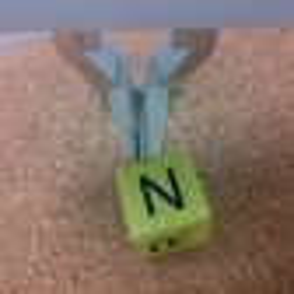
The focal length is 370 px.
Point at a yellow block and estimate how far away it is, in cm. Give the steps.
Location: (166, 211)
Edges: (129, 213), (200, 195)
Span in pixels = sqrt((200 - 129)**2 + (213 - 195)**2) = 73 px
Physical span ~ 3.1 cm
Depth = focal length * physical span / span in pixels = 370 * 3.1 / 73 = 15.7 cm
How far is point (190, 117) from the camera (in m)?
0.242
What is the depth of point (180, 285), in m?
0.171
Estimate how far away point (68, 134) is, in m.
0.248
